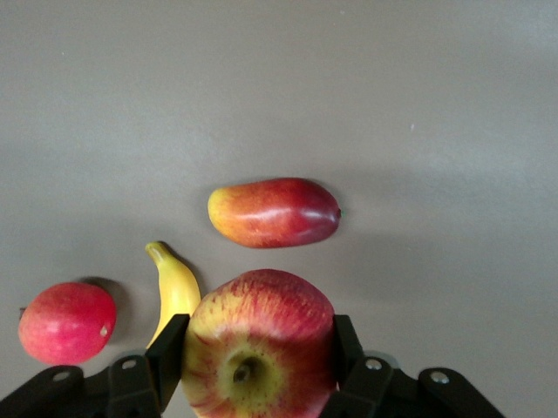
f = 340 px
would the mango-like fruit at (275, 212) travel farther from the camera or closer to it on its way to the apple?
closer

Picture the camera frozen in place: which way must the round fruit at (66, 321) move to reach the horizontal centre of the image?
right

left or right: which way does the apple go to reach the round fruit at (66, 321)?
left

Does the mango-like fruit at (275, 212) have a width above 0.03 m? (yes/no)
yes

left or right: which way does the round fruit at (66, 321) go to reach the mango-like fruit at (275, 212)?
right

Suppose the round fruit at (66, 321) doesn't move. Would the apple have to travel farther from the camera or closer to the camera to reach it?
farther

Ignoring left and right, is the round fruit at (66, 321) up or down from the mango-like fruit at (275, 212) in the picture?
down

